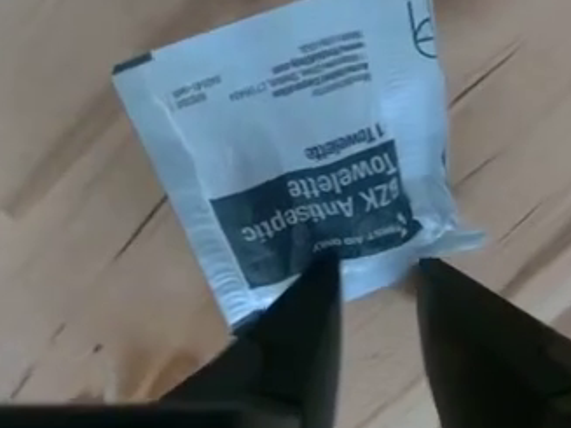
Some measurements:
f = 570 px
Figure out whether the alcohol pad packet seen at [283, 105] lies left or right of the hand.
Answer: Should be left.
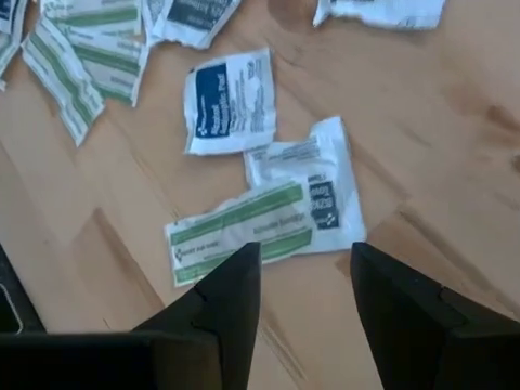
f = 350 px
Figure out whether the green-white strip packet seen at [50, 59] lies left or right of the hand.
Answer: Should be left.
